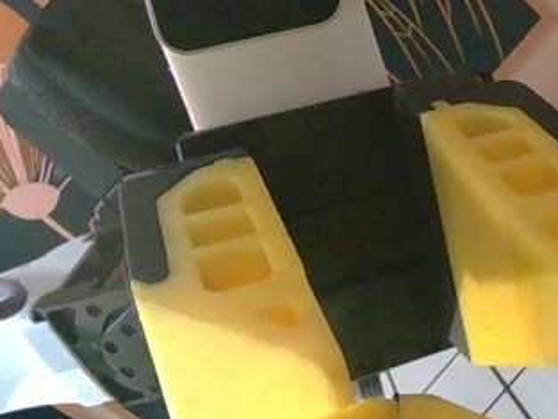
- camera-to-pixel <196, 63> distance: 6.3 inches
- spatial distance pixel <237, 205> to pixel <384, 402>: 2.1 inches
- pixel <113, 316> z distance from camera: 10.8 inches
